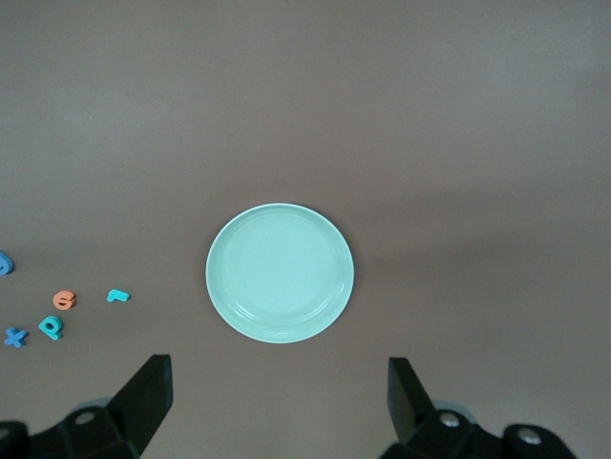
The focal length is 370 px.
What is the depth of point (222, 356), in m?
0.552
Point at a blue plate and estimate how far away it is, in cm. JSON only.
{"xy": [279, 267], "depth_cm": 51.6}
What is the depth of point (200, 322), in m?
0.537
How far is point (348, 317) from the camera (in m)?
0.542
